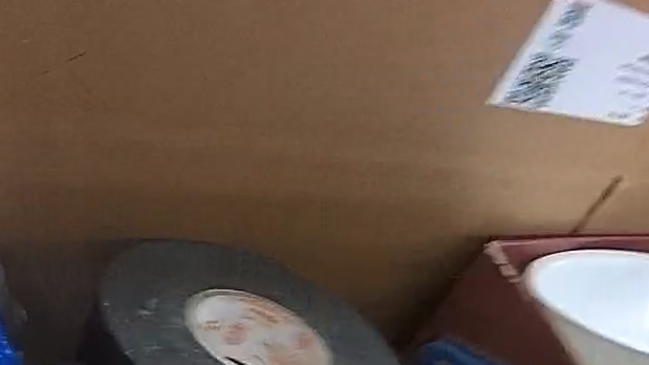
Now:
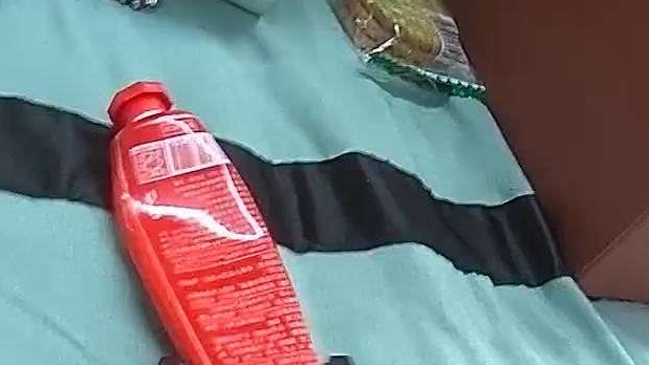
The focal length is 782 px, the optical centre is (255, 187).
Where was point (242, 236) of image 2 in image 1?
out of view
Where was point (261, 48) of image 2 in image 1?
out of view
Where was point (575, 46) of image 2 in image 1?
out of view
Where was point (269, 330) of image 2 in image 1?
out of view
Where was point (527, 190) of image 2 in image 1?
out of view
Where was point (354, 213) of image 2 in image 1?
out of view
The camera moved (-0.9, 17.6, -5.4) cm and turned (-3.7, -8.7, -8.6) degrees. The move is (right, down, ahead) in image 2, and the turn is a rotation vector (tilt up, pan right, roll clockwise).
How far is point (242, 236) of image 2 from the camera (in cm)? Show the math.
Same point in image 1: out of view, so can't triangulate
Depth by eye ≈ 17.4 cm
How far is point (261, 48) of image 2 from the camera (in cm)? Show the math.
Same point in image 1: out of view, so can't triangulate
Depth by eye ≈ 25.6 cm
